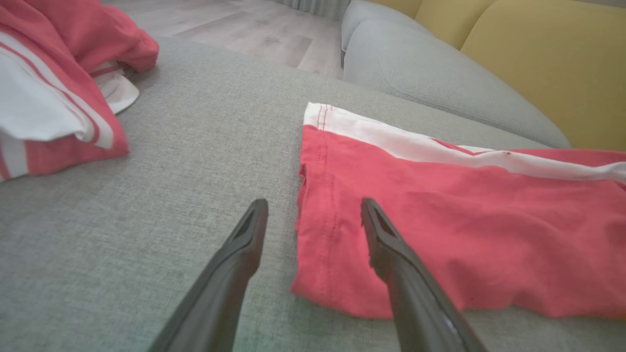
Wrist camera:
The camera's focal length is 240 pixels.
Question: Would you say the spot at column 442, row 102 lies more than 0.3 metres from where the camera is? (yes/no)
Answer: Yes

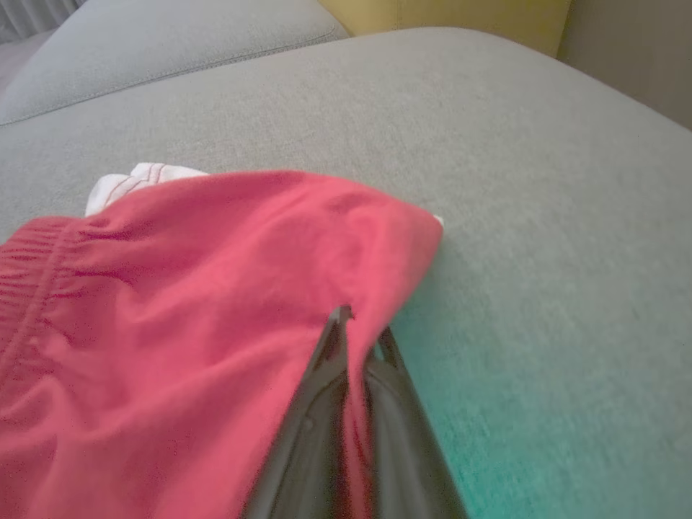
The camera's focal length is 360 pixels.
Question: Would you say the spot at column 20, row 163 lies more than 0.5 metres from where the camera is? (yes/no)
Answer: No

